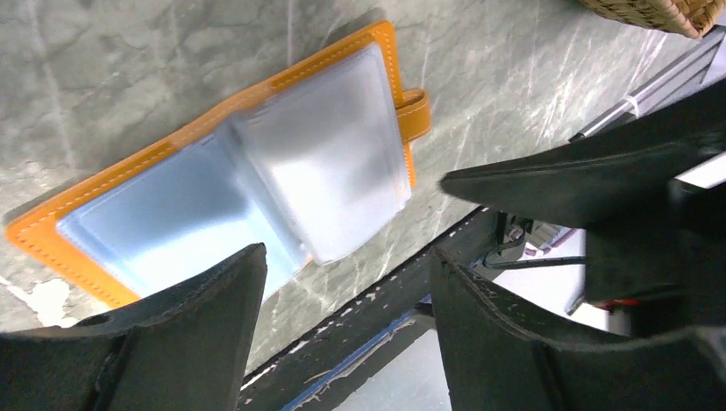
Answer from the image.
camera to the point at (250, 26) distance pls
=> Approx. 0.134 m.
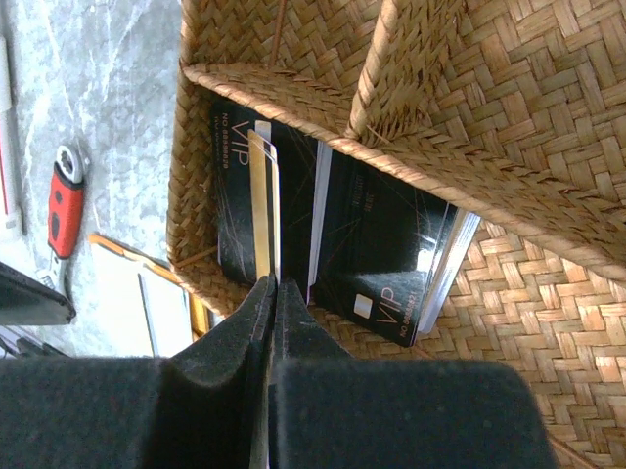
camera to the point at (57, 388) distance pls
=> Approx. 0.031 m.
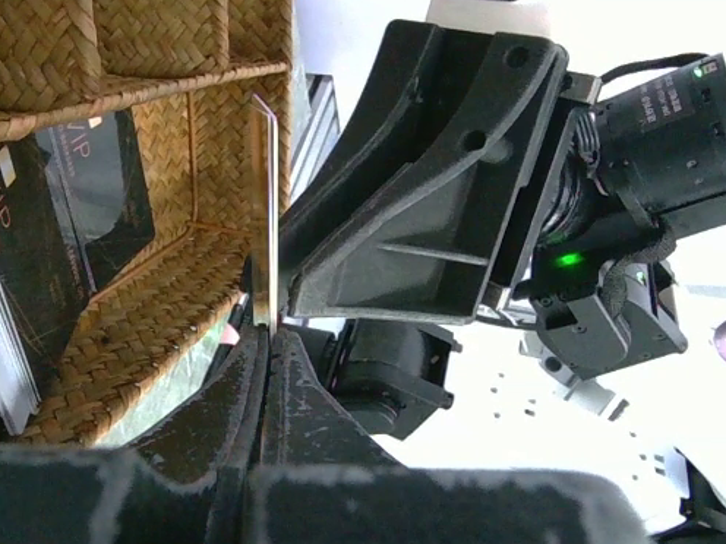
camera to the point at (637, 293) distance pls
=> Approx. 0.331 m.
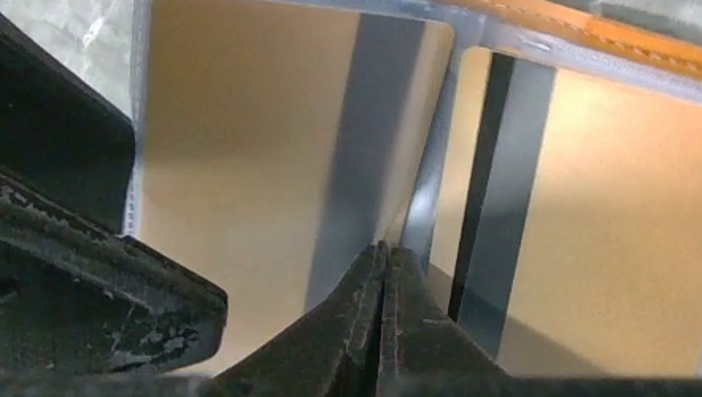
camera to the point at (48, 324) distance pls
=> Approx. 0.098 m.
